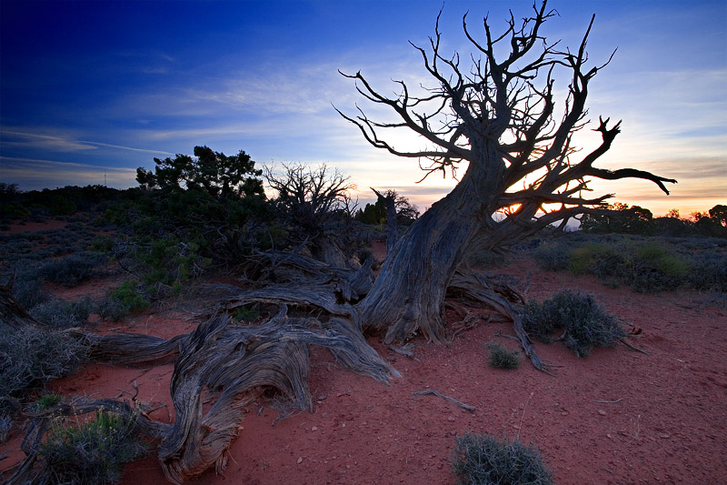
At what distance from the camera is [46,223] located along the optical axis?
24.6 m

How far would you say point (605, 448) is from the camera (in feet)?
11.1

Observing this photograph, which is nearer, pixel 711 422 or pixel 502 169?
pixel 711 422

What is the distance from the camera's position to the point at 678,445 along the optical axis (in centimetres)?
341

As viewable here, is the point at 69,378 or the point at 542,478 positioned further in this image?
the point at 69,378

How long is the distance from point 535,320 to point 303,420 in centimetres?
413

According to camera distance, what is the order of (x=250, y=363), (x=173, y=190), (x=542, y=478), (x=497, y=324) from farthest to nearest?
(x=173, y=190) > (x=497, y=324) > (x=250, y=363) > (x=542, y=478)

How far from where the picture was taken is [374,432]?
3643 mm

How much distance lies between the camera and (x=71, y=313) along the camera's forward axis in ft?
22.1

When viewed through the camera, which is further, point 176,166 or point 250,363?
point 176,166

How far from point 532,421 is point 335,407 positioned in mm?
2036

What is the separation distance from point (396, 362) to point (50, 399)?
3921 mm

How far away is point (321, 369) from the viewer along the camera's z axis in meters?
5.00

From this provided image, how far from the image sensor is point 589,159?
550 cm

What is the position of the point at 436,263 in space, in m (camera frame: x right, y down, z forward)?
(1.17, 0.33, 6.02)

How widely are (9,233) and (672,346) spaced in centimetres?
2712

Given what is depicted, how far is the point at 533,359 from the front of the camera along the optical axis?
5.16 metres

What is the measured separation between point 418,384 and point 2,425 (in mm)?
4164

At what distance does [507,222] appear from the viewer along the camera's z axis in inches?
244

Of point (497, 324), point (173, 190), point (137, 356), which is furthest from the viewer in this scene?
point (173, 190)

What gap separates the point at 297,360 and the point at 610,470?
323cm

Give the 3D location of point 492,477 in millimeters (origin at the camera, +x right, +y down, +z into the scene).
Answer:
(914, 1667, 2678)

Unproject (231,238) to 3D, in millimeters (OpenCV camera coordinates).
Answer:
(-3398, -93, 9680)
